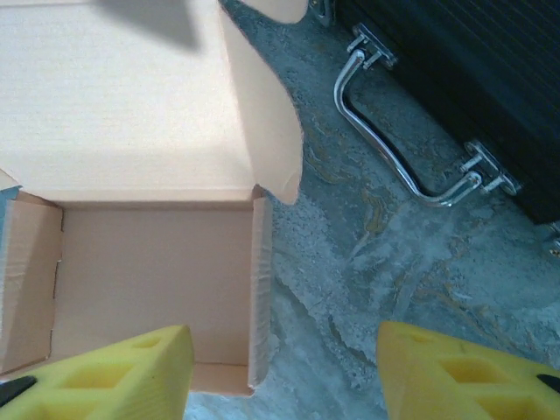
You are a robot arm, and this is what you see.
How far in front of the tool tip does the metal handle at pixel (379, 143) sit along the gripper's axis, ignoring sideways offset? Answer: Approx. 0.136 m.
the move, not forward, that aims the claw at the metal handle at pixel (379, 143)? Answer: 0.059 m right, then 0.020 m up.
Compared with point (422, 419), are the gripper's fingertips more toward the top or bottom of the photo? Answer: Top.
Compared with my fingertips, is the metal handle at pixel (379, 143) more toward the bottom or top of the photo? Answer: Top.
